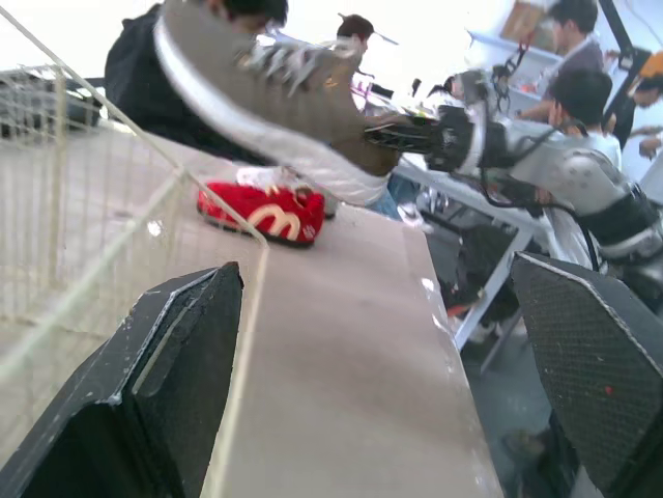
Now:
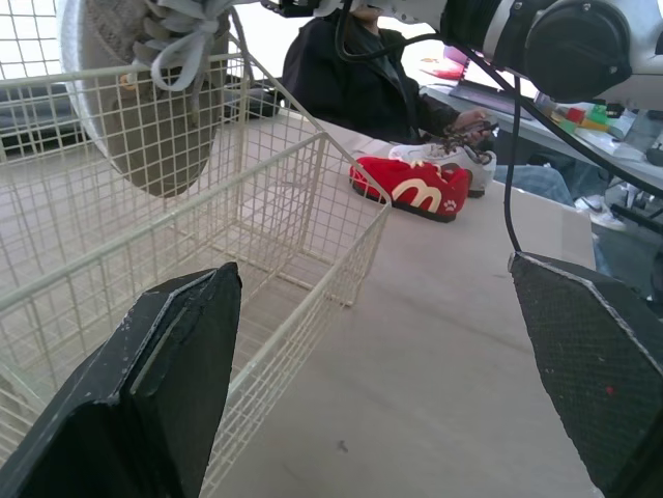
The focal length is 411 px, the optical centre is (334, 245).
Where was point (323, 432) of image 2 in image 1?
out of view
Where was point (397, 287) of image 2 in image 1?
[270, 330]
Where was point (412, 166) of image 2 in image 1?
[267, 192]
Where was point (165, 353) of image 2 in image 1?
on the gripper
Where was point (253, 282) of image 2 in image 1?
hidden
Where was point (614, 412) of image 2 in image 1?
on the gripper
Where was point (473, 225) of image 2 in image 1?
[331, 249]
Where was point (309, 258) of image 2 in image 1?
hidden
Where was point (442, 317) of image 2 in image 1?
[322, 358]
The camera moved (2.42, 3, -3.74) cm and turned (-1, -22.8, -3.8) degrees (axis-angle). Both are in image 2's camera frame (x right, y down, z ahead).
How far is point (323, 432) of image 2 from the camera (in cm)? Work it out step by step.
In image 1: out of view, so can't triangulate
Estimated depth ≈ 26.0 cm
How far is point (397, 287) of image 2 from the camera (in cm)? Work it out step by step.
In image 1: (270, 330)
Lens distortion: small
Without the rotation = (270, 330) rotated by (1, 22.8, 3.8) degrees = (430, 325)
Disparity in y = 325 - 287 = 38 px
Pixels from centre = 325 - 245 = 80 px
Depth = (focal length * move down - pixels from centre * move ahead) / disparity = (411 * 3 - 80 * (-3.74)) / 38 = (1233 - (-299.2)) / 38 = 1532.2 / 38 = 40.3 cm
